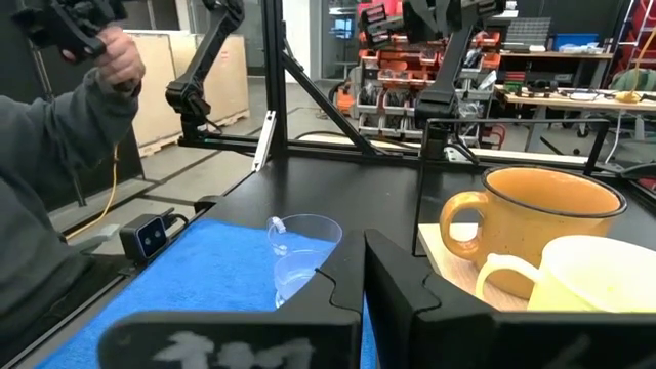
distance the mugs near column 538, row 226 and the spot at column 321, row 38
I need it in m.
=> 4.687 m.
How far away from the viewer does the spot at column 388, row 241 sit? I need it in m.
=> 0.093 m.
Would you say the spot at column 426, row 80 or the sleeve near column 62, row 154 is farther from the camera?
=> The spot at column 426, row 80.
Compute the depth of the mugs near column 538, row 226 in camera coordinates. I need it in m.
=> 0.268 m.
